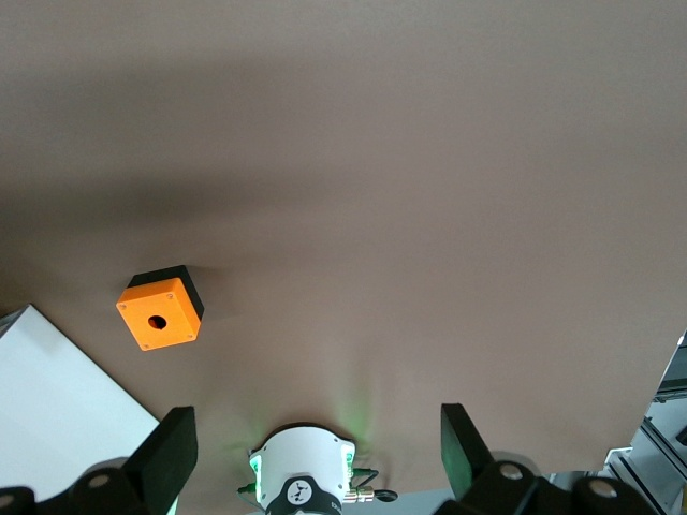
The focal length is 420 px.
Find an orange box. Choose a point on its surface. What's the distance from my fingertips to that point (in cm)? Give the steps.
Where the fingertips would meet: at (318, 410), depth ≈ 16.4 cm
Orange box: at (161, 306), depth ≈ 49.6 cm
Forward = object depth − fingertip depth = 49.6 − 16.4 = 33.2 cm
Right of the fingertips ≈ -21.0 cm
Down from the fingertips ≈ -0.3 cm
Straight-line distance = √(forward² + right² + down²) = √(33.2² + (-21.0)² + (-0.3)²) = 39.3 cm
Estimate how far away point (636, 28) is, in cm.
45.5
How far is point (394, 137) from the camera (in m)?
0.49
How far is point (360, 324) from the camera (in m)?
0.62
